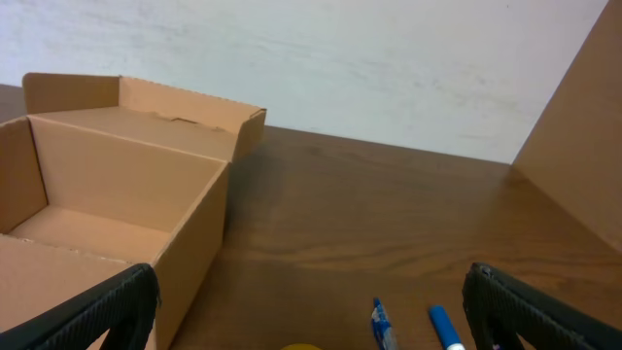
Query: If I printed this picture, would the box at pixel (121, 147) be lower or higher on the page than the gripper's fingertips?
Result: In the picture, the box at pixel (121, 147) appears higher than the gripper's fingertips.
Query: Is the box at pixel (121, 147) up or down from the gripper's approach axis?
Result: Move down.
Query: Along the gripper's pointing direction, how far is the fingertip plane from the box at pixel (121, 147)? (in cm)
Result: Roughly 19.8 centimeters.
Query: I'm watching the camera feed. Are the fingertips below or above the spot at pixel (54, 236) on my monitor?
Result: In the photo, the fingertips are below the spot at pixel (54, 236).
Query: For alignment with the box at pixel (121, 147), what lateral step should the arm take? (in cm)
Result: Estimate: 17.2 centimeters left.
